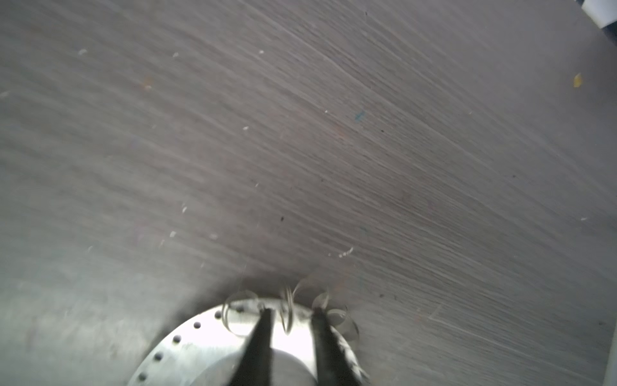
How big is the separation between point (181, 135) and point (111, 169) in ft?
0.127

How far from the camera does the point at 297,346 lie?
13.8 centimetres

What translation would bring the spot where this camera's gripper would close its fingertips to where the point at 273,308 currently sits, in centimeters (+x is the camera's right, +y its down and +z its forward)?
(-1.2, 1.7, 4.2)

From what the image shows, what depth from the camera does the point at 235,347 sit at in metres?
0.127

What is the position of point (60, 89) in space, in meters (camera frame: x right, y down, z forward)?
(-0.120, -0.051, 0.110)

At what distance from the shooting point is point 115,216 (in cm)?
11.6

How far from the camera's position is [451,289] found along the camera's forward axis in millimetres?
173

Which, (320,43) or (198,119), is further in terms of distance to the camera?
(320,43)

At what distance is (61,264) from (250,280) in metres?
0.096

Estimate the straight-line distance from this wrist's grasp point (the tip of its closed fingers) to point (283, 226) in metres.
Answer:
0.055

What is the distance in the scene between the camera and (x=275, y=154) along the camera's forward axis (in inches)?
5.43

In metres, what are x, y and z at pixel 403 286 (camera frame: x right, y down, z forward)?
(0.081, 0.064, 0.161)

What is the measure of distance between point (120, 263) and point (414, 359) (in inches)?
8.18

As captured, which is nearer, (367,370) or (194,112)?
(194,112)

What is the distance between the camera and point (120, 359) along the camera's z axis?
4.54 inches

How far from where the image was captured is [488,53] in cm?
18.7

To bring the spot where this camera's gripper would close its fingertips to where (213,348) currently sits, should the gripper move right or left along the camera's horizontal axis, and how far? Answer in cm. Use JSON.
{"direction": "left", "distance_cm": 4.6}

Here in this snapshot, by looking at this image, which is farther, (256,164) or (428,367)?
(428,367)

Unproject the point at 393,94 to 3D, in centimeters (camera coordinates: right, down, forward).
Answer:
(7.4, -7.1, 16.2)

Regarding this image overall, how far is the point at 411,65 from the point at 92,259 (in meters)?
0.239

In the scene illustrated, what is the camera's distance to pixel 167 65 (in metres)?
0.123

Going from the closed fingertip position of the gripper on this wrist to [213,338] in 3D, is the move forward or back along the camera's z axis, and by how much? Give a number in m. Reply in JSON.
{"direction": "forward", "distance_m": 0.030}

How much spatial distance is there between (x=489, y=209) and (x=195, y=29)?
25.5 cm

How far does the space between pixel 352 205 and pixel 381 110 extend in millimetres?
70

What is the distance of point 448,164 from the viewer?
174mm
